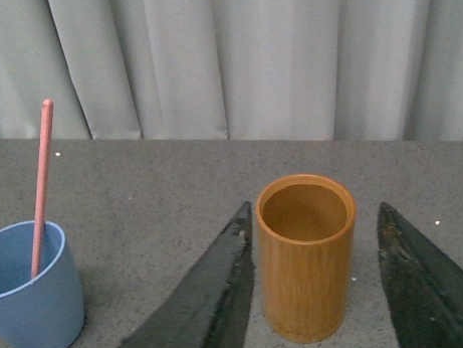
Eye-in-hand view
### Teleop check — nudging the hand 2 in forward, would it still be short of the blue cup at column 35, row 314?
yes

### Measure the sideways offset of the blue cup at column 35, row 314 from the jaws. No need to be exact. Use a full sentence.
Measured sideways from the fingers, the position of the blue cup at column 35, row 314 is 20 cm left.

